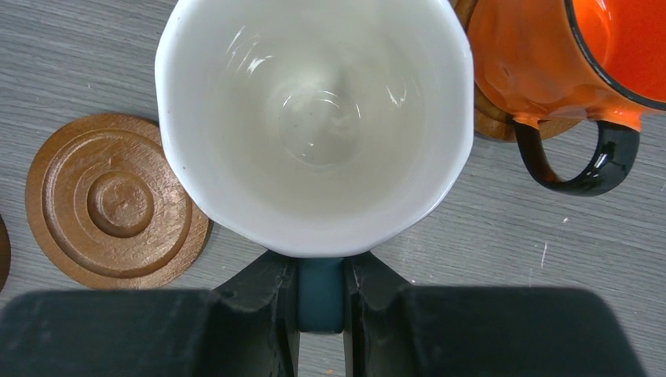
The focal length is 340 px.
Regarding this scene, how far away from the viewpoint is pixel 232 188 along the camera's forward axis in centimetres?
9.5

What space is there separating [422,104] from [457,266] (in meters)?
0.151

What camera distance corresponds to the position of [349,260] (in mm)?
101

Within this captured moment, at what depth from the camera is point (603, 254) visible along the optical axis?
21.7 centimetres

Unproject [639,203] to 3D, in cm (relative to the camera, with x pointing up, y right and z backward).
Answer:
(-0.6, 19.6, -21.2)

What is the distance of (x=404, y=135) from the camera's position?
0.104 metres

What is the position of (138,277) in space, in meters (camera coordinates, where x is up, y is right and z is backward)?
(-0.052, -0.117, -0.207)

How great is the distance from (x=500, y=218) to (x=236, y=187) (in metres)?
0.179

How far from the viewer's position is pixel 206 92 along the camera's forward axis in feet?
0.303

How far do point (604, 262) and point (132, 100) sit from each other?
31.3 centimetres

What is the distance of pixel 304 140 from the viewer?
120 mm

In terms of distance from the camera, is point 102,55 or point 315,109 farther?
point 102,55

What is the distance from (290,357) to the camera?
75 millimetres

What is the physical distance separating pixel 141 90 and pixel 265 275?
16.8 centimetres

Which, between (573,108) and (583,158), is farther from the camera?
(583,158)

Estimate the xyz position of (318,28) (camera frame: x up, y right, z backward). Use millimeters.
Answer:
(48, -3, -98)

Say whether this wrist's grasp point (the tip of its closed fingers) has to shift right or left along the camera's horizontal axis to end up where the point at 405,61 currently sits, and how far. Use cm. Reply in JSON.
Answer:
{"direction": "right", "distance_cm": 2.5}

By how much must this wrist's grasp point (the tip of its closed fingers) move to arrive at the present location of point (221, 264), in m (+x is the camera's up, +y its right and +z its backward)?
(-0.028, -0.065, -0.067)

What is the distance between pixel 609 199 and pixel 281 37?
0.743ft

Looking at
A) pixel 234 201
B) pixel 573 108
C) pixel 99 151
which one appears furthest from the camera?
pixel 99 151

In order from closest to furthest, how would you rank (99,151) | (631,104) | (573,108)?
(631,104), (573,108), (99,151)

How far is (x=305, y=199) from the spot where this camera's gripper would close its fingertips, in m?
0.047

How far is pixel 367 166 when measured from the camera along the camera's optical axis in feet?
0.367

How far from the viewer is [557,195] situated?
21.1 centimetres

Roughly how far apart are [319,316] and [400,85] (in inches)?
2.80

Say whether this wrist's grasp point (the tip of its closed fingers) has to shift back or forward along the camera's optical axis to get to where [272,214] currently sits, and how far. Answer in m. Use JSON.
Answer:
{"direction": "back", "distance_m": 0.053}

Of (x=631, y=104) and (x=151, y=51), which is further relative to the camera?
(x=151, y=51)
